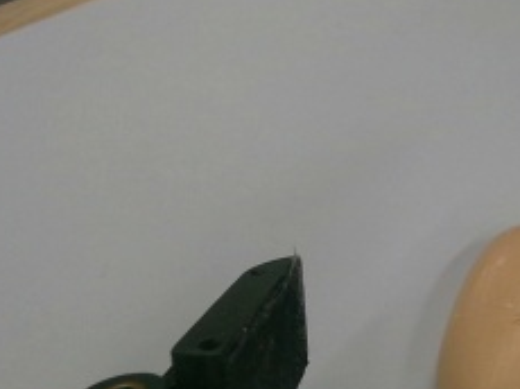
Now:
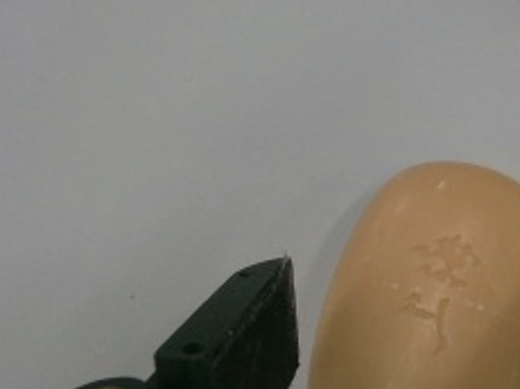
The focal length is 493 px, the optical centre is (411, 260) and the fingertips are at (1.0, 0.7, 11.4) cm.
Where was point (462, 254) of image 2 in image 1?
out of view
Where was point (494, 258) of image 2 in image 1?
out of view
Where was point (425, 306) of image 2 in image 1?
out of view
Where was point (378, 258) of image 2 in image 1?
[496, 285]
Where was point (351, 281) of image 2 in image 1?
[475, 299]
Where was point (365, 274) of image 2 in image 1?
[486, 295]
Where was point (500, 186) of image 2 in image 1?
out of view
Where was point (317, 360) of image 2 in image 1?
[445, 352]
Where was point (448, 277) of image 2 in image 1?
out of view
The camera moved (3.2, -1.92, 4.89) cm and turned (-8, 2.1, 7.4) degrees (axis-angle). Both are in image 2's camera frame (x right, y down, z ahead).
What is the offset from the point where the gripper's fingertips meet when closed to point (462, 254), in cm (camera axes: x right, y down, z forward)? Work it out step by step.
Same point in image 1: out of view, so can't triangulate
Depth by eye ≈ 12.9 cm
Right of the camera = (x − centre x) × depth / focal length = (462 − 411) × 12.9 / 493 = 1.3 cm
Down from the camera = (y − centre y) × depth / focal length = (254 − 260) × 12.9 / 493 = -0.2 cm
From the fingertips = (right, down, depth) − fingertips = (1.3, -0.2, 12.9) − (1.0, 0.7, 11.4) = (0.3, -0.9, 1.5) cm
Between the fingers? no
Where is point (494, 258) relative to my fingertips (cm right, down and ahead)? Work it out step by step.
Same point in image 1: out of view, so can't triangulate
Depth by eye ≈ 12.9 cm
Right of the camera = (x − centre x) × depth / focal length = (494 − 411) × 12.9 / 493 = 2.2 cm
Down from the camera = (y − centre y) × depth / focal length = (258 − 260) × 12.9 / 493 = -0.1 cm
From the fingertips = (right, down, depth) − fingertips = (2.2, -0.1, 12.9) − (1.0, 0.7, 11.4) = (1.2, -0.8, 1.5) cm
Between the fingers? no
